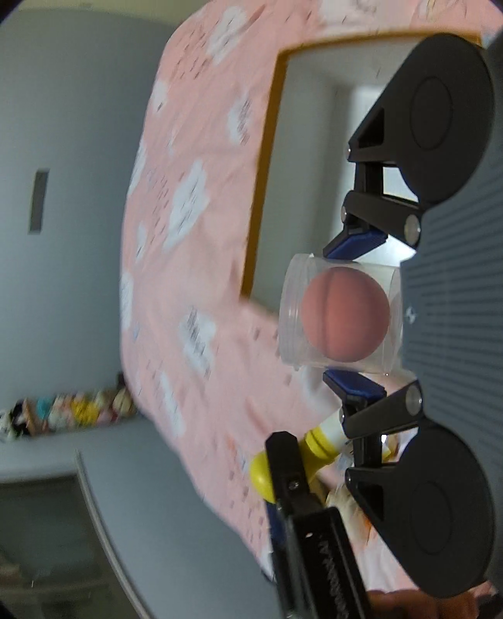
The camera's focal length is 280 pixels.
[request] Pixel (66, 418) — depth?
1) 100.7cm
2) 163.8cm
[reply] 2
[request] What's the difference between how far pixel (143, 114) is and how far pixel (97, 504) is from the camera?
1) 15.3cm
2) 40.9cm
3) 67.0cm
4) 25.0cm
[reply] 2
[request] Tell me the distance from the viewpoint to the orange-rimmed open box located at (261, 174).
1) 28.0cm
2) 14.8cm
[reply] 1
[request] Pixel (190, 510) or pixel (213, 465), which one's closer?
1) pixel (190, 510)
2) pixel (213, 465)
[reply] 2
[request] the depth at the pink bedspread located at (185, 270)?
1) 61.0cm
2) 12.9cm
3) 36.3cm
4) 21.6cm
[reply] 1
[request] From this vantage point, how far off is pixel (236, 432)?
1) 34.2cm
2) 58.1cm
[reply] 2
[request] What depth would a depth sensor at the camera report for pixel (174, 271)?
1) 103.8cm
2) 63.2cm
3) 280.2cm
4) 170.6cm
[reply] 2
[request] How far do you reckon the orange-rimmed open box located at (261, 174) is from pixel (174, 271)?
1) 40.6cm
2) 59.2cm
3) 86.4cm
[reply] 1
